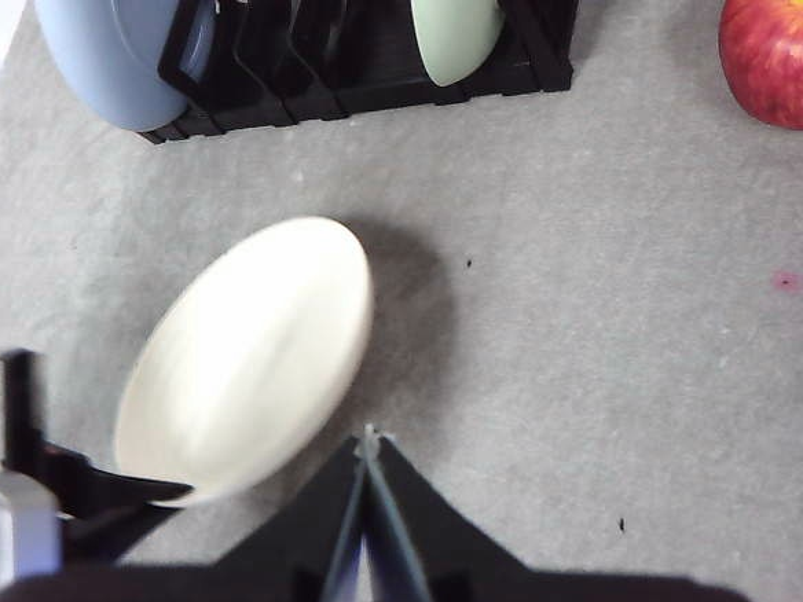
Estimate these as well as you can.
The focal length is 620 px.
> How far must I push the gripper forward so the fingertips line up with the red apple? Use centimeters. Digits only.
18.0
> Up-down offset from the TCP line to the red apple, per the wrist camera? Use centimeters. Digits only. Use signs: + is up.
9.4
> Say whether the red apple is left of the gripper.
No.
